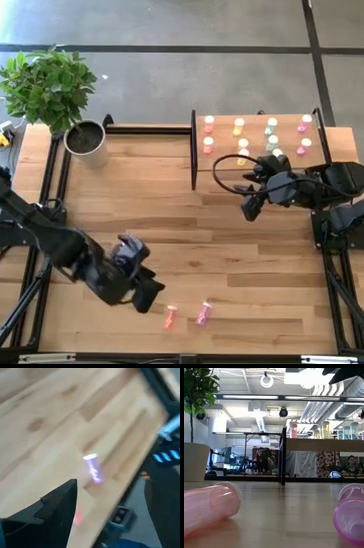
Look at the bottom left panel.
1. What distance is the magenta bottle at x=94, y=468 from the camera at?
37 cm.
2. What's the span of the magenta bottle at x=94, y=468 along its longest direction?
7 cm.
